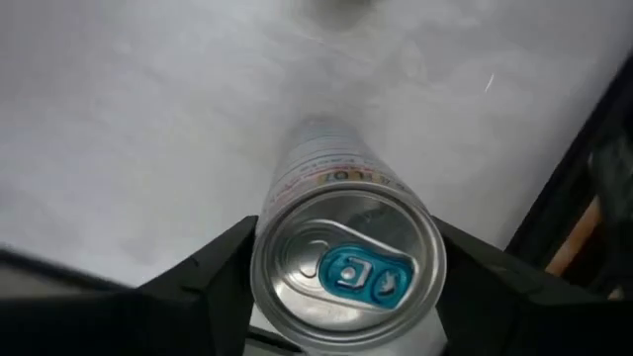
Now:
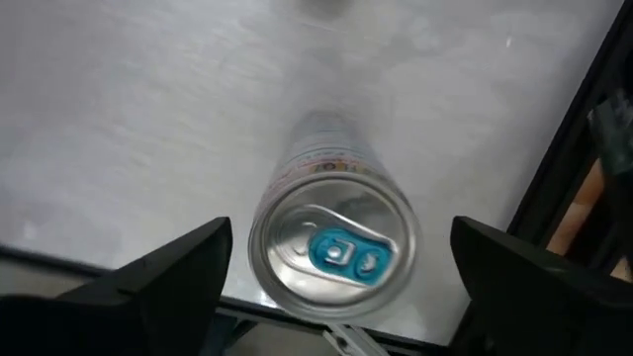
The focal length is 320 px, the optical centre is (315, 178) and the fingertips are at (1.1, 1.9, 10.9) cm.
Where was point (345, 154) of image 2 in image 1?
[355, 161]
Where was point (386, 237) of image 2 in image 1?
[406, 254]
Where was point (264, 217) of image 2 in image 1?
[267, 235]
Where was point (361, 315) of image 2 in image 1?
[380, 343]
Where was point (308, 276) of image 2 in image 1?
[318, 301]
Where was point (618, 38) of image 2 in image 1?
[617, 94]
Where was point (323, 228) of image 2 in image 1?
[335, 246]
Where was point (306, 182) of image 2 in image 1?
[315, 194]
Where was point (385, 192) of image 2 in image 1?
[406, 203]
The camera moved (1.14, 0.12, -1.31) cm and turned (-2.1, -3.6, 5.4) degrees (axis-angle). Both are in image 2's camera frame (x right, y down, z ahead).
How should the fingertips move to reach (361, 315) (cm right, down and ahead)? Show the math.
Match in image 1: (380, 343)
Lens distortion: small
With the camera's turn undone = (380, 343) rotated by (2.1, 3.6, -5.4) degrees = (415, 323)
Disparity in x = 415 - 361 = 54 px
Pixels from centre = 415 - 315 = 100 px
Depth = (focal length × move right - pixels from centre × move ahead) / disparity = (320 × 1.14 - 100 × (-1.31)) / 54 = (364.8 - (-131)) / 54 = 495.8 / 54 = 9.2 cm
Right of the camera = (x - centre x) × depth / focal length = (361 - 315) × 9.2 / 320 = 1.3 cm
Down from the camera = (y - centre y) × depth / focal length = (315 - 178) × 9.2 / 320 = 3.9 cm
From the fingertips = (right, down, depth) - fingertips = (1.3, 3.9, 9.2) - (1.1, 1.9, 10.9) = (0.2, 2.0, -1.7) cm
If I closed now, would that point be between the fingertips? maybe
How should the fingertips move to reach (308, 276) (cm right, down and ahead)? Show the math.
Match in image 1: (318, 301)
Lens distortion: small
With the camera's turn undone = (318, 301) rotated by (2.1, 3.6, -5.4) degrees = (349, 286)
Disparity in x = 349 - 308 = 41 px
Pixels from centre = 349 - 315 = 34 px
Depth = (focal length × move right - pixels from centre × move ahead) / disparity = (320 × 1.14 - 34 × (-1.31)) / 41 = (364.8 - (-44.54)) / 41 = 409.34 / 41 = 10.0 cm
Right of the camera = (x - centre x) × depth / focal length = (308 - 315) × 10.0 / 320 = -0.2 cm
Down from the camera = (y - centre y) × depth / focal length = (276 - 178) × 10.0 / 320 = 3.1 cm
From the fingertips = (right, down, depth) - fingertips = (-0.2, 3.1, 10.0) - (1.1, 1.9, 10.9) = (-1.3, 1.2, -0.9) cm
If I closed now, would that point be between the fingertips? yes
